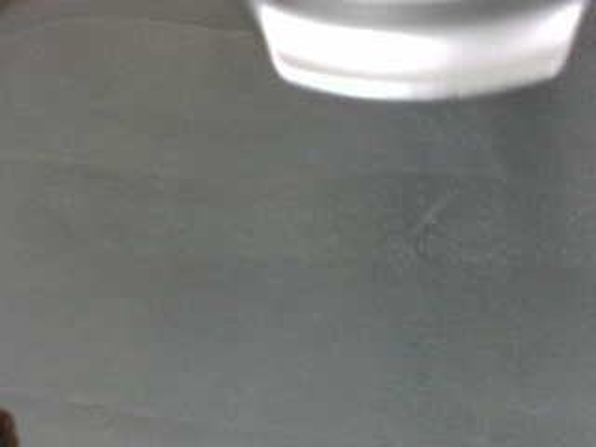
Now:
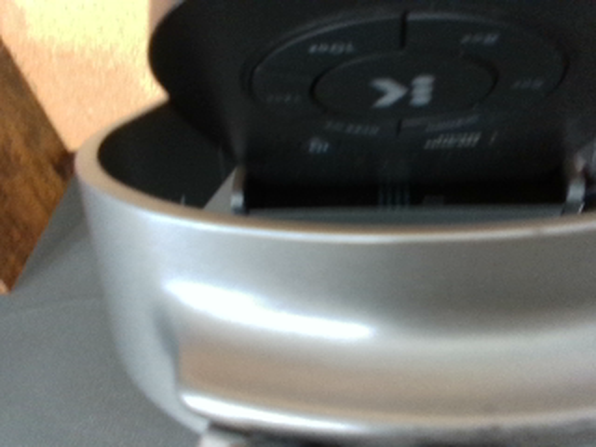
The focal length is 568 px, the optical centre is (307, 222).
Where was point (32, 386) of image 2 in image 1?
[11, 105]
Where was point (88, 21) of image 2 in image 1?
out of view
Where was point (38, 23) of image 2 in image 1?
out of view
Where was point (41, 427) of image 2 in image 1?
[24, 140]
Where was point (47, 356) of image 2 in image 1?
[25, 77]
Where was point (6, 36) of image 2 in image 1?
out of view
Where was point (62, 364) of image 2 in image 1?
[41, 83]
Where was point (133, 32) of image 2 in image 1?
out of view
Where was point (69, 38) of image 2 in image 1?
out of view
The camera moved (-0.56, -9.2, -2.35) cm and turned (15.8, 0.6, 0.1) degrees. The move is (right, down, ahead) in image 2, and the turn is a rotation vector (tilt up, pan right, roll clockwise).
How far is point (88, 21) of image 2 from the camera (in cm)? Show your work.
Same point in image 1: out of view, so can't triangulate
Depth by eye ≈ 50.4 cm
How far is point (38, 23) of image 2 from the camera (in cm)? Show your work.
Same point in image 1: out of view, so can't triangulate
Depth by eye ≈ 51.0 cm
